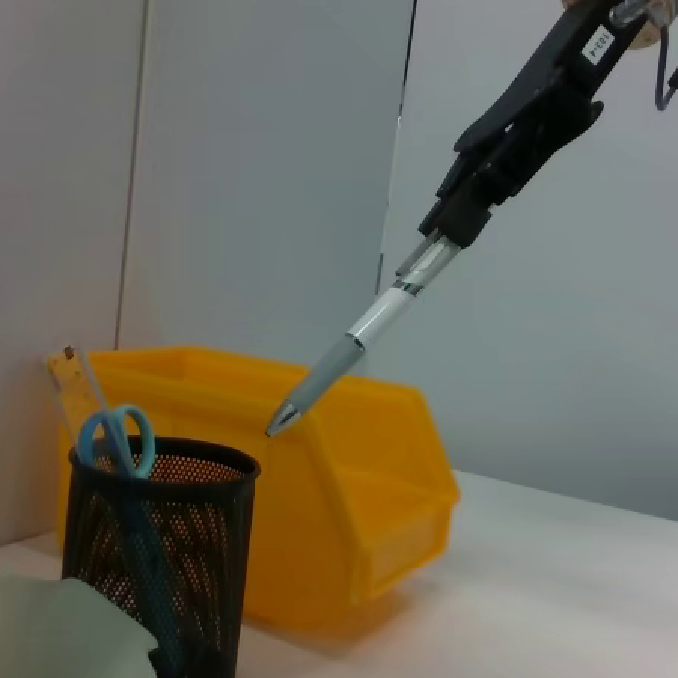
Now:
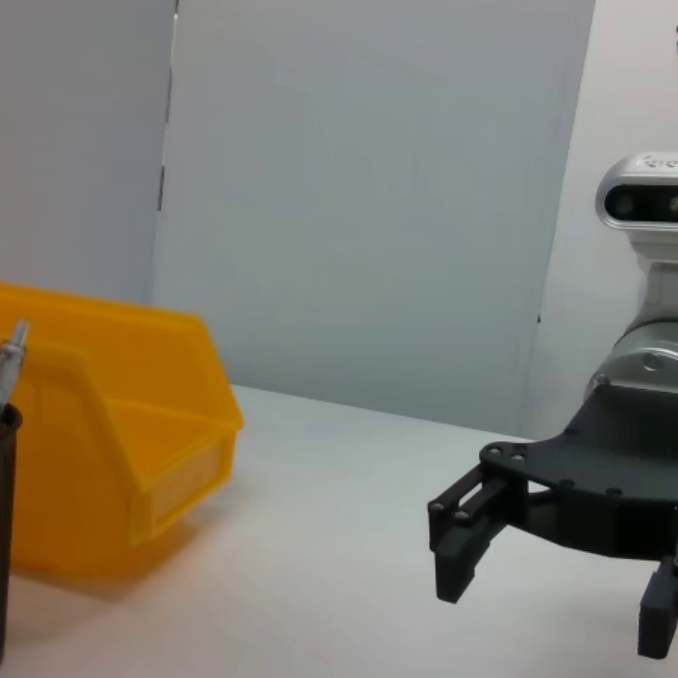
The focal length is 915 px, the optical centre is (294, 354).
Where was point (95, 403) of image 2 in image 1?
[322, 461]
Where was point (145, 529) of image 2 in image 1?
[364, 589]
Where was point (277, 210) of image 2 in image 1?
[495, 293]
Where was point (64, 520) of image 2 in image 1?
[287, 574]
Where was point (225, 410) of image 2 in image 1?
[442, 483]
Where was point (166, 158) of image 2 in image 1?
[386, 244]
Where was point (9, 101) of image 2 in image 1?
[250, 191]
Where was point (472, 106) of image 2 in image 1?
out of view
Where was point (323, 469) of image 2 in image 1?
[540, 553]
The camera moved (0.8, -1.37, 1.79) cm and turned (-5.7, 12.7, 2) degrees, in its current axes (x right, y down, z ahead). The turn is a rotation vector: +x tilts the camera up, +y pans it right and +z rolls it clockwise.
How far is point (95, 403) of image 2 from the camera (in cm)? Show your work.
In image 1: (322, 461)
Lens distortion: small
Without the rotation = (322, 461) rotated by (5.7, -12.7, -2) degrees = (120, 373)
Parallax in y = 373 - 403 = -30 px
Pixels from centre = 373 - 354 = 19 px
Depth = (focal length * move down - pixels from centre * move ahead) / parallax = (915 * (-1.37) - 19 * 1.79) / (-30) = (-1253.55 - 34.01) / (-30) = -1287.56 / (-30) = 42.9 cm
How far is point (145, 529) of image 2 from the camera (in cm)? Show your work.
In image 1: (364, 589)
Lens distortion: small
Without the rotation = (364, 589) rotated by (5.7, -12.7, -2) degrees = (167, 496)
Parallax in y = 496 - 529 = -33 px
Pixels from centre = 496 - 354 = 142 px
Depth = (focal length * move down - pixels from centre * move ahead) / parallax = (915 * (-1.37) - 142 * 1.79) / (-33) = (-1253.55 - 254.18) / (-33) = -1507.73 / (-33) = 45.7 cm
